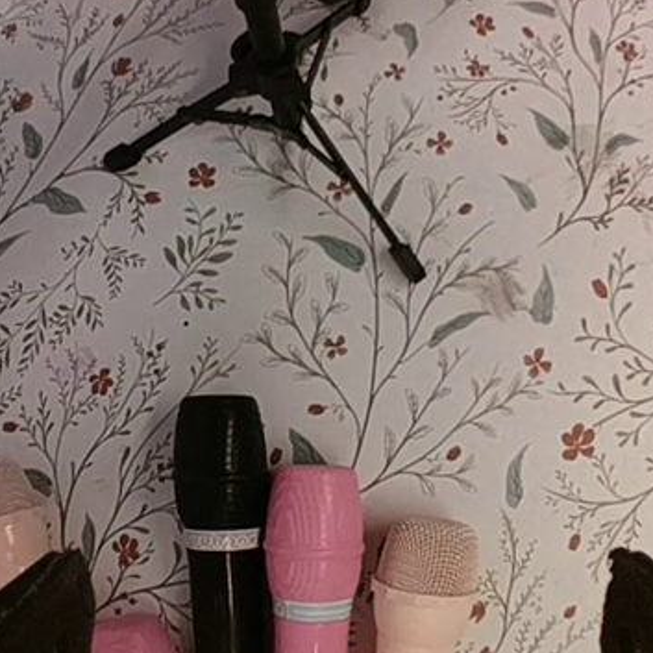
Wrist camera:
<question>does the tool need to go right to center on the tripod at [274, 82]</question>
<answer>Nope</answer>
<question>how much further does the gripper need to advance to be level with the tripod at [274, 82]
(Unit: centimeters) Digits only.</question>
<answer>23.9</answer>
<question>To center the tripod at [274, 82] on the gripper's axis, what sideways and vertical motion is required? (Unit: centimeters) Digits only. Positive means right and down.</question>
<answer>-3.3, -4.6</answer>
